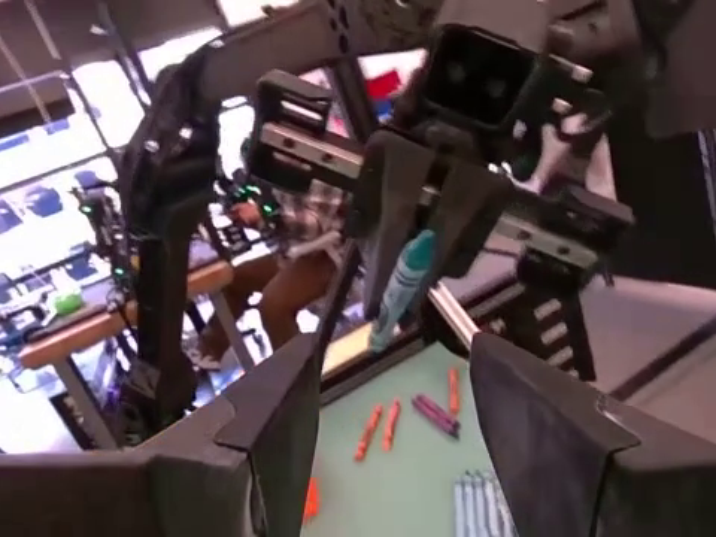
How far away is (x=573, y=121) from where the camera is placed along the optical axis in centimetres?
29.0

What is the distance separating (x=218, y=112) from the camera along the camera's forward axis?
0.38 m

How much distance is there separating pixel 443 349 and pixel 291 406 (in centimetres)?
61.7

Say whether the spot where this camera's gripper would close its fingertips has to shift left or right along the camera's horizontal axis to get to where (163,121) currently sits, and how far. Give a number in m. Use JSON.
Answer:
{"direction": "left", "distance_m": 0.161}

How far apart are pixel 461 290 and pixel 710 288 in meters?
1.56

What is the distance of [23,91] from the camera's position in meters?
2.99

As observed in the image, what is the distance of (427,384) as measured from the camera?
604 mm

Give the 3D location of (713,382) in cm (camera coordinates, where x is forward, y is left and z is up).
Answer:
(134.8, -99.3, -31.9)

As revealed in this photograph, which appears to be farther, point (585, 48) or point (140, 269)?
point (140, 269)

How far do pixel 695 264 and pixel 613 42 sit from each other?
1.84 meters

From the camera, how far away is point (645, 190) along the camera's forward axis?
5.821 ft

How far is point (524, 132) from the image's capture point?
0.25 meters

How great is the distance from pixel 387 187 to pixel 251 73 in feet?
0.59

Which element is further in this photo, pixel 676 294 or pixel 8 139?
pixel 8 139

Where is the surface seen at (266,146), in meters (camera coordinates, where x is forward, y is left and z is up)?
(0.256, 0.049, 0.064)

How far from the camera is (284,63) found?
338 mm

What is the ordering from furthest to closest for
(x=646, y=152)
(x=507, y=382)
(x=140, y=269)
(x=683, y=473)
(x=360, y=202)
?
1. (x=646, y=152)
2. (x=140, y=269)
3. (x=360, y=202)
4. (x=507, y=382)
5. (x=683, y=473)

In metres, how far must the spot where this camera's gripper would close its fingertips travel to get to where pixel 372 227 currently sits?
0.15

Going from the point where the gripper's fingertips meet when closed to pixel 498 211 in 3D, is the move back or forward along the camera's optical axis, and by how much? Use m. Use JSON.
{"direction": "forward", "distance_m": 0.122}

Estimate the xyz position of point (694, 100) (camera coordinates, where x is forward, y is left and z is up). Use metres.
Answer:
(1.420, -0.983, 0.490)

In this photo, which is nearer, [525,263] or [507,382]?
[507,382]

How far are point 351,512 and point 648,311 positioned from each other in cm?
173.1

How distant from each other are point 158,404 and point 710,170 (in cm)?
179.8

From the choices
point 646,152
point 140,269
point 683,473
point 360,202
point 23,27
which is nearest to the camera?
point 683,473

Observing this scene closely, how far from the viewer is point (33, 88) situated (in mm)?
3011

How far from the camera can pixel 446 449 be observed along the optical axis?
0.48m

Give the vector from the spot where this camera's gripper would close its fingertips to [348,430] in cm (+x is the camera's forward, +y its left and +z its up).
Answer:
(46.7, 2.0, -17.3)
